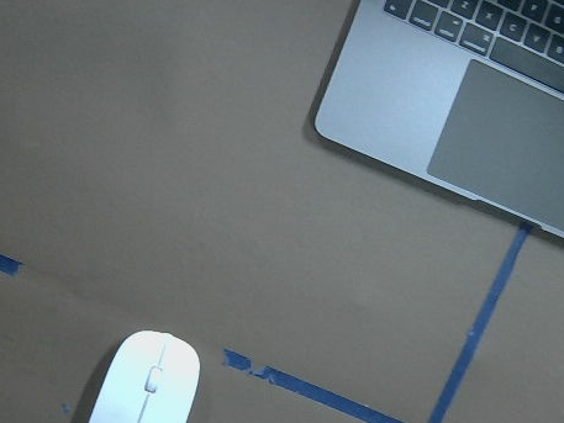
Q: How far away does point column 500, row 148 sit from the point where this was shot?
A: ~40.6 cm.
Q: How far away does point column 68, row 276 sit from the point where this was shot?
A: ~36.9 cm.
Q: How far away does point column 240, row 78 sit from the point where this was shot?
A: ~37.9 cm.
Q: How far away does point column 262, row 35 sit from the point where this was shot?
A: ~37.9 cm.
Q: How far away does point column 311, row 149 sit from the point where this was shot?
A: ~38.8 cm.
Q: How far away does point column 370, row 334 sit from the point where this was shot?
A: ~40.0 cm.
